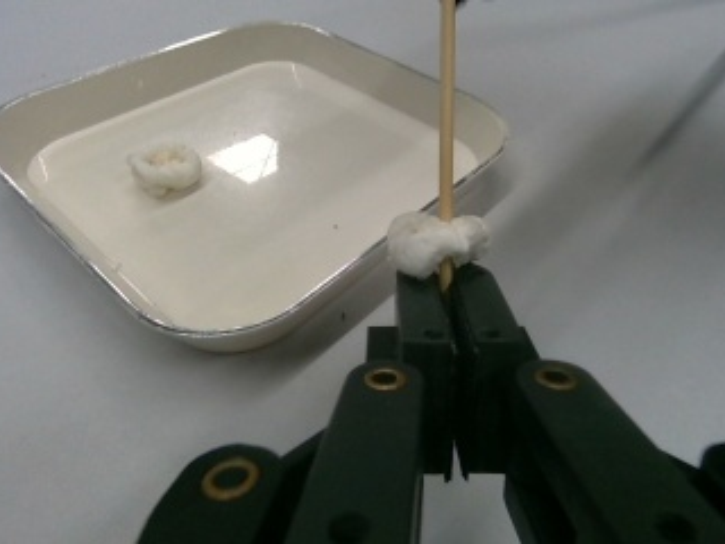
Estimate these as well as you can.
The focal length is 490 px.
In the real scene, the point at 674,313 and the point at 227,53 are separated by 21.7 cm, point to point.
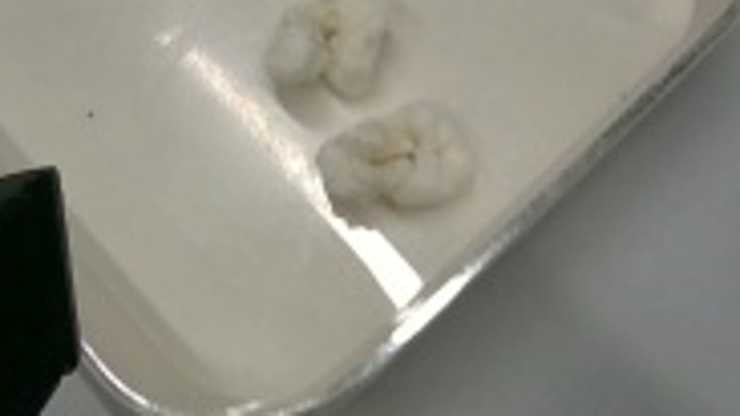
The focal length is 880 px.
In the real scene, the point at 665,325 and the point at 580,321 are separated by 1.5 cm, point to point.
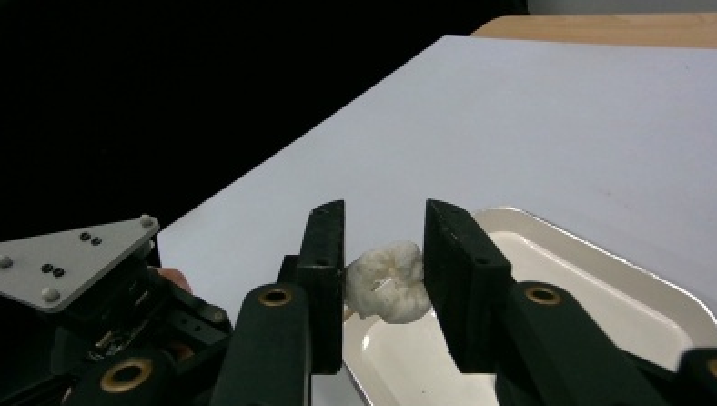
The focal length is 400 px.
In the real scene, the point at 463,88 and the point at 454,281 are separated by 41.1 cm, point to point.
